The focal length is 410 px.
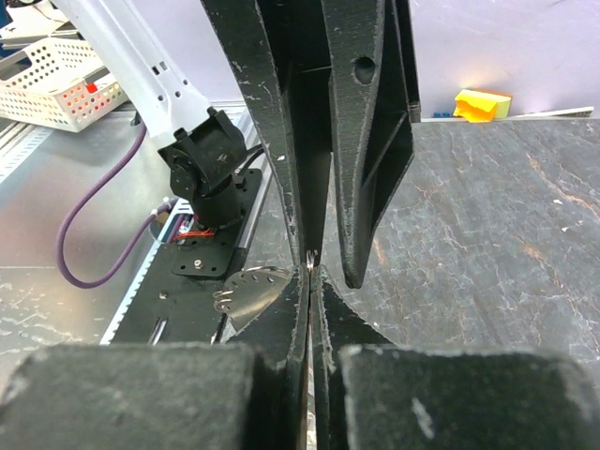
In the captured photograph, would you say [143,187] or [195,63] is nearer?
[143,187]

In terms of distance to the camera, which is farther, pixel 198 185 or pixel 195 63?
pixel 195 63

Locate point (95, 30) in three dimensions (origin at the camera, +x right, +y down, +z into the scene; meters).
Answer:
(-0.188, -0.179, 0.377)

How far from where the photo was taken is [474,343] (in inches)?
15.12

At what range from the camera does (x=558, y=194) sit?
0.50 metres

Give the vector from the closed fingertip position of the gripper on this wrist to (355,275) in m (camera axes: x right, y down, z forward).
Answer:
(0.018, 0.002, 0.006)

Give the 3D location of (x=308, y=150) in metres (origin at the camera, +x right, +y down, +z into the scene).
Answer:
(0.004, -0.030, 0.164)

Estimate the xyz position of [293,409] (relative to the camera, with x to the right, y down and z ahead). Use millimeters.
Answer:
(-1, 24, 53)

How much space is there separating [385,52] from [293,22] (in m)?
0.04

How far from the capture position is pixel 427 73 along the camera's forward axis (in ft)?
2.20

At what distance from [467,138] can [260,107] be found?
53.4cm

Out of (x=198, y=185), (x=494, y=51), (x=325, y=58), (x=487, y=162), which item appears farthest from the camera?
(x=494, y=51)

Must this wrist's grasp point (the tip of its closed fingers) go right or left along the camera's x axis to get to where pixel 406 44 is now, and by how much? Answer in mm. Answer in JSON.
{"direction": "right", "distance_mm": 42}

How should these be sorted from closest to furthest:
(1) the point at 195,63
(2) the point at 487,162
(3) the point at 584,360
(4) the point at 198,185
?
(3) the point at 584,360 → (4) the point at 198,185 → (2) the point at 487,162 → (1) the point at 195,63

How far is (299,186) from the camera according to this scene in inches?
6.11

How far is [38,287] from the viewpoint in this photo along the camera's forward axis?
0.52m

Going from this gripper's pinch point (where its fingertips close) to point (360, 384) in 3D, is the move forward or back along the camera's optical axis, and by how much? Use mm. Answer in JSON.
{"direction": "back", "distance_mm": 117}

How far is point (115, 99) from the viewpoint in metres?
0.82

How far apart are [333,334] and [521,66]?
27.88 inches

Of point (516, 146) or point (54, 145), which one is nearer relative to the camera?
point (516, 146)

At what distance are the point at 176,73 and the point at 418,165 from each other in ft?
1.13

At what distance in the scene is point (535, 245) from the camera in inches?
17.77

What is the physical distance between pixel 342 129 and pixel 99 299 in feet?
1.45

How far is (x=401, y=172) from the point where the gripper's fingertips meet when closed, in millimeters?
71

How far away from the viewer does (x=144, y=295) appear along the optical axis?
47.8 centimetres

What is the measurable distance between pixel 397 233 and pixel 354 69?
14.82 inches

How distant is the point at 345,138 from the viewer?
14.5 cm
